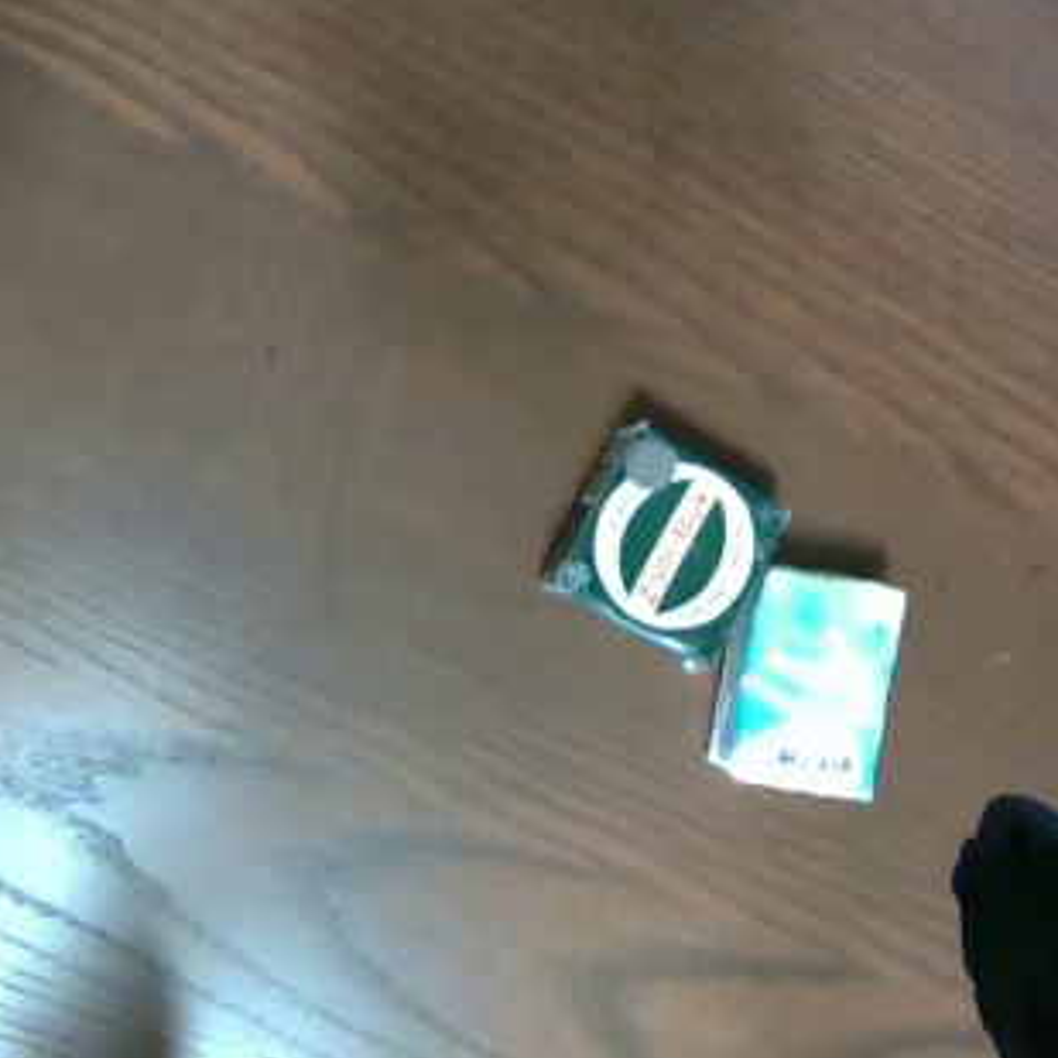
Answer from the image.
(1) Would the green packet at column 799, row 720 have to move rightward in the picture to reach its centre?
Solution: no
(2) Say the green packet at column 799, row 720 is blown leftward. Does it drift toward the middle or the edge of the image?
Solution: the middle
